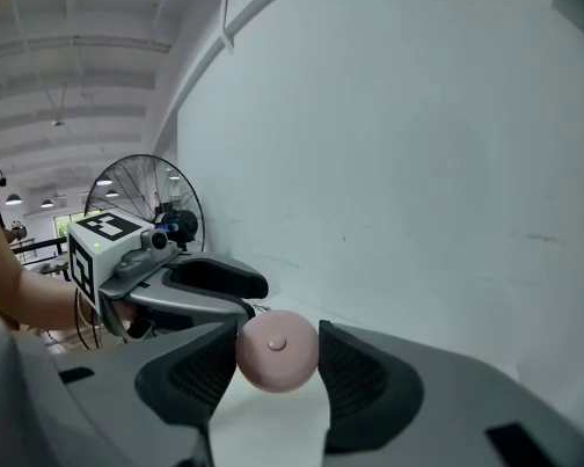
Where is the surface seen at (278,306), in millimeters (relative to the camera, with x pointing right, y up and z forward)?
(-45, -256, 584)

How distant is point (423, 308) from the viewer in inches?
13.67

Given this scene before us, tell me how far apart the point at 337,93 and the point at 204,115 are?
918mm

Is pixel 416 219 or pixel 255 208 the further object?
pixel 255 208

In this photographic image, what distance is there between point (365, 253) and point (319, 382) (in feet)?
1.053

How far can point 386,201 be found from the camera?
0.383 meters

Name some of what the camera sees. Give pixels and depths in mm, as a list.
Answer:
- small round pink tape measure [276,352]: 89 mm

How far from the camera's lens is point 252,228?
0.735 metres

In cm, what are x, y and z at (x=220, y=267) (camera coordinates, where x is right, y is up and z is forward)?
(-7.3, -3.4, 16.9)

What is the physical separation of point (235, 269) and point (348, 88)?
0.513m

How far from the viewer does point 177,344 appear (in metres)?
0.056

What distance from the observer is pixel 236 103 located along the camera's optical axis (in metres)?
0.684

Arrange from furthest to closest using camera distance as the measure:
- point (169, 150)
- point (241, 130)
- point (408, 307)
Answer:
1. point (169, 150)
2. point (241, 130)
3. point (408, 307)

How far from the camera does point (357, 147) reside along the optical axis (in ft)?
1.322

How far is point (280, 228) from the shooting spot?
0.621m

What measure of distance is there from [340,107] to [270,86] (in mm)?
324

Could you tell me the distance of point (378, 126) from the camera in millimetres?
360

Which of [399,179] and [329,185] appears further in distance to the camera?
[329,185]
